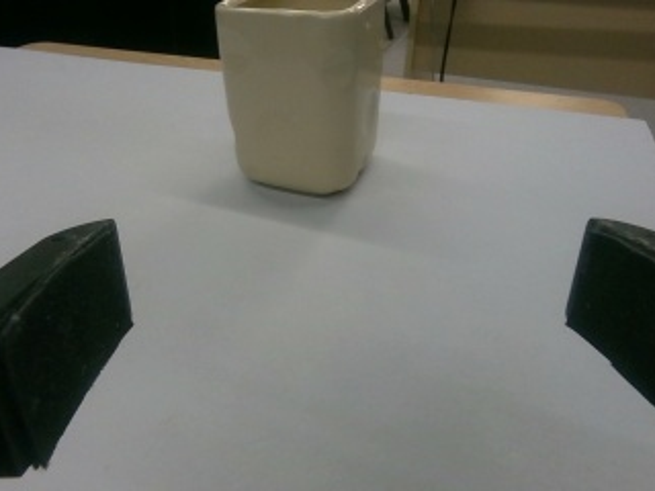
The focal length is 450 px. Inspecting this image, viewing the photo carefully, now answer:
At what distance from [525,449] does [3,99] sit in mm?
526

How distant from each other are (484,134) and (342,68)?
17.4 centimetres

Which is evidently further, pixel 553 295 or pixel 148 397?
pixel 553 295

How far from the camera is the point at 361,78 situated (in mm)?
249

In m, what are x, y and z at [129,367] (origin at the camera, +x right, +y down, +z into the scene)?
(-0.085, 0.052, 0.188)

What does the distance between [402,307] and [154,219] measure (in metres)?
0.161

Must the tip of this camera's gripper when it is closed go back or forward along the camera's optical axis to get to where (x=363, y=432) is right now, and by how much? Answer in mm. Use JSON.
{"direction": "forward", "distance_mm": 52}

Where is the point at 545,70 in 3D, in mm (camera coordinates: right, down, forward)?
(700, -563, 1438)

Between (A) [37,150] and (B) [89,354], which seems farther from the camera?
(A) [37,150]

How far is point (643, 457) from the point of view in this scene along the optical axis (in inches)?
6.11

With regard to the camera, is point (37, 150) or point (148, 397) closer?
point (148, 397)

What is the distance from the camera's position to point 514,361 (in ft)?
0.617

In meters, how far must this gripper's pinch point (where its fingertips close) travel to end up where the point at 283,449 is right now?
0.085

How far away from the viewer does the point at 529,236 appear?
0.254 metres

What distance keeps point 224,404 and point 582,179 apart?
27.2 cm

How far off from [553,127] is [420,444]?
0.308 m

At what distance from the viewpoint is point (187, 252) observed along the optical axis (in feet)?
0.811

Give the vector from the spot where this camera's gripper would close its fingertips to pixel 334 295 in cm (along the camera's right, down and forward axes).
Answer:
(-0.3, 1.8, 10.7)

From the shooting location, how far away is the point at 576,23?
4.375ft

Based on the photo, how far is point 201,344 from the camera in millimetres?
197

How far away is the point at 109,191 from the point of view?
0.976 feet

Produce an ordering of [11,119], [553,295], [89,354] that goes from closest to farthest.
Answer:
[89,354] → [553,295] → [11,119]

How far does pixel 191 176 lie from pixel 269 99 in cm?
9.3

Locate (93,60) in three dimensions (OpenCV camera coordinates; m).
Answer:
(-0.284, -0.224, 0.528)

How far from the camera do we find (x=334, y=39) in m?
0.222

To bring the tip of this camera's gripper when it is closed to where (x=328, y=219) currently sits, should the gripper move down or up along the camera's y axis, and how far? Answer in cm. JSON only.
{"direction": "up", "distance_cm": 2.2}

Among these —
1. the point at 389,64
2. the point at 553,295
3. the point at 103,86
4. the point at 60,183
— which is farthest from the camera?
the point at 389,64
